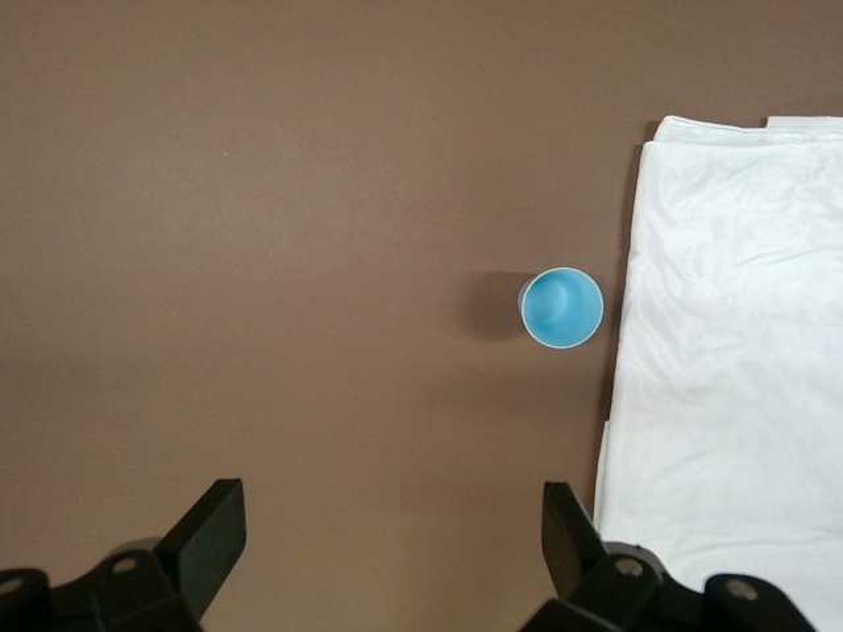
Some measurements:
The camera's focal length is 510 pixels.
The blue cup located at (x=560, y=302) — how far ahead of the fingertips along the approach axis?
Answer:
The fingertips would draw level with the blue cup located at (x=560, y=302) after a forward move of 39.3 cm.
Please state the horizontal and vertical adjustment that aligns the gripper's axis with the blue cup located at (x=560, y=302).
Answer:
To center the blue cup located at (x=560, y=302) on the tool axis, the gripper moves 15.5 cm to the right and 4.9 cm up.
